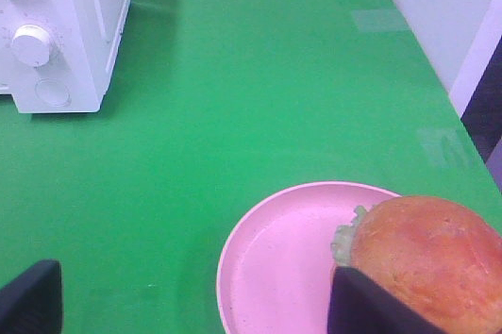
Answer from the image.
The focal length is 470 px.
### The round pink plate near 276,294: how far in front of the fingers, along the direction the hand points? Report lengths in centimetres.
The gripper's remaining advance to be level with the round pink plate near 276,294 is 18 cm.

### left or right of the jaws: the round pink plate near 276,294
With respect to the fingers, the round pink plate near 276,294 is located on the right.

